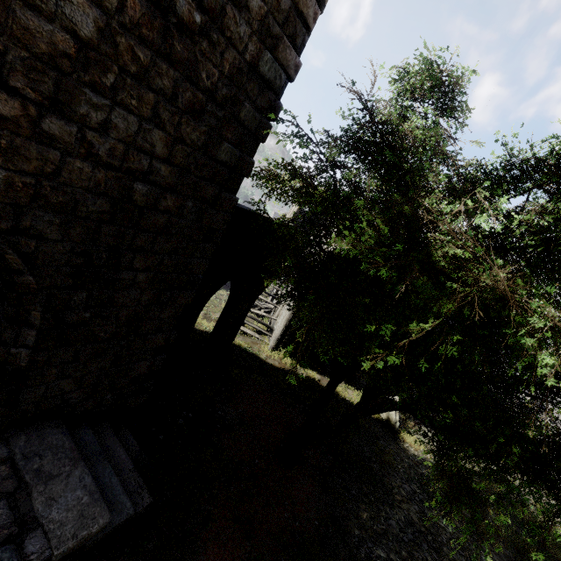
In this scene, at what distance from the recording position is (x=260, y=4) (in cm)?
444

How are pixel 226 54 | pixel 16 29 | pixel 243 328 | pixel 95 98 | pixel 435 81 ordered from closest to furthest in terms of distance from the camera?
pixel 16 29, pixel 95 98, pixel 226 54, pixel 435 81, pixel 243 328

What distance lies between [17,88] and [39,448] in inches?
228

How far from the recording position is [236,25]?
14.2 feet

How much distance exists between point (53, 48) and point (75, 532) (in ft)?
21.9

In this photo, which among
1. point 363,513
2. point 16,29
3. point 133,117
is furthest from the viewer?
point 363,513

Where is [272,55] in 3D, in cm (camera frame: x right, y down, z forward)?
(-15, -406, 507)

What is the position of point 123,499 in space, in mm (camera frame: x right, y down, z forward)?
(-3004, 4176, 5355)

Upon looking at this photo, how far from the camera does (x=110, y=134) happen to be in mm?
3857

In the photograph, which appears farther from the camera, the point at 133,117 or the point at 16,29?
the point at 133,117

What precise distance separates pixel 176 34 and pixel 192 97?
2.50 ft

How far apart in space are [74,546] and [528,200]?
10.7 metres

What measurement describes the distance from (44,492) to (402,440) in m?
13.8

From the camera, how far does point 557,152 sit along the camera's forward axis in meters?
4.63

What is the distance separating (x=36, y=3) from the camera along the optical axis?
2799 millimetres

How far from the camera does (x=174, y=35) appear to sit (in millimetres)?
3805

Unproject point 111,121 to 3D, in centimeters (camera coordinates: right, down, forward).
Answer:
(-228, -215, 379)

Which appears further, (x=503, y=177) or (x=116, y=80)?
(x=503, y=177)

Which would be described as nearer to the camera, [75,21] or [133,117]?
[75,21]

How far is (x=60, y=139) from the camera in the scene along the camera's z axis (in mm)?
3492

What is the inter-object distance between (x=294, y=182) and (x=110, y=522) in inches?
349

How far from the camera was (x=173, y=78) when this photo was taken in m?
4.08

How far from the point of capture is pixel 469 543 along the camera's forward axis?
30.9 feet
